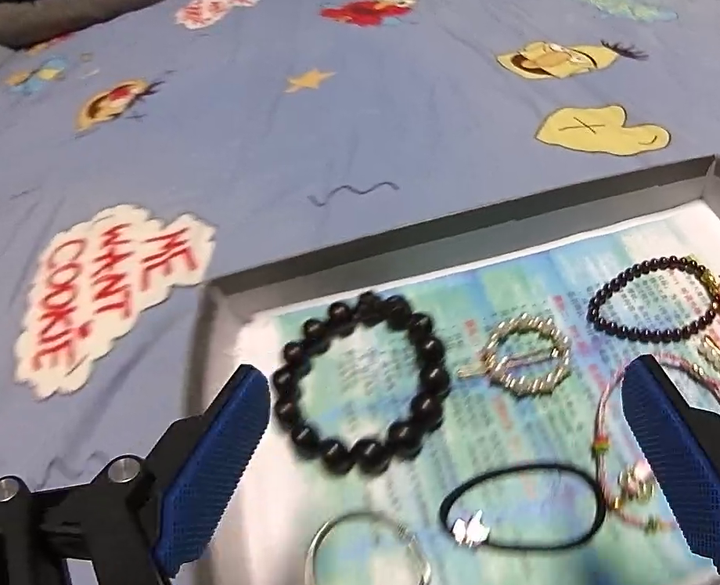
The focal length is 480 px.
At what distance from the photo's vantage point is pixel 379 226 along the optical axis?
278 millimetres

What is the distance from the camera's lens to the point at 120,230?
0.318m

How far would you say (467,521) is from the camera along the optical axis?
0.168m

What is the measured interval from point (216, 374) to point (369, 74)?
0.323 m

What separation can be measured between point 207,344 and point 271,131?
8.65 inches

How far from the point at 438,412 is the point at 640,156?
228 mm

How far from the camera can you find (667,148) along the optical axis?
0.281m

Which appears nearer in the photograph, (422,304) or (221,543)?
(221,543)

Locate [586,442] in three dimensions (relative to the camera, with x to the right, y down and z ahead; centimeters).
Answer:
(9.0, 6.5, 17.6)

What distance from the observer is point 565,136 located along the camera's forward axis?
0.307 meters

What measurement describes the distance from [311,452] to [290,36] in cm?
50.6

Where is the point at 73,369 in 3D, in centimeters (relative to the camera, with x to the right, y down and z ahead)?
(-17.0, 4.9, 24.5)

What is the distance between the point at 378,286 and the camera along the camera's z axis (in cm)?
24.5

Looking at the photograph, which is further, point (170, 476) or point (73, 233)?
point (73, 233)

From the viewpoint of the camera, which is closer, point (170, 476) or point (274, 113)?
point (170, 476)

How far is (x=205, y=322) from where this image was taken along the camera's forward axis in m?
0.223

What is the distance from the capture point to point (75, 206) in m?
0.354

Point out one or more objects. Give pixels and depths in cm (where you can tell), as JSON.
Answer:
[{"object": "printed blue-green sheet", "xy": [494, 573], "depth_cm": 15.3}, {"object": "shallow grey tray", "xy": [472, 232], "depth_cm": 23.4}, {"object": "blue cartoon-print bedspread", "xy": [369, 110], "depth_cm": 37.5}, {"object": "thin silver bangle", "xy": [367, 578]}, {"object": "pink cord bracelet", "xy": [612, 424]}, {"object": "black bead bracelet", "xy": [361, 384]}]
